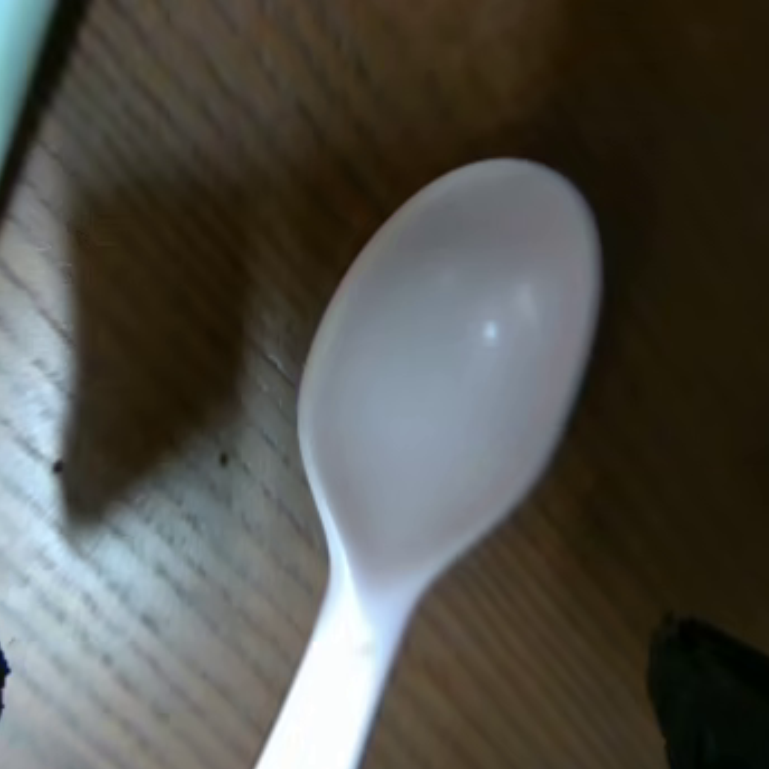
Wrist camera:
Centering the tool tip on the white spoon at (450,354) calls for a sideways translation of 17 millimeters right.
The planar move that aligns the end effector with the white plastic handle at (309,758) is 1 millimeter left and 38 millimeters down.
In image space, the end effector points at the white spoon at (450,354) after moving up.
Moving straight along its axis, the tool tip reaches the level of the white plastic handle at (309,758) after 14 millimeters.
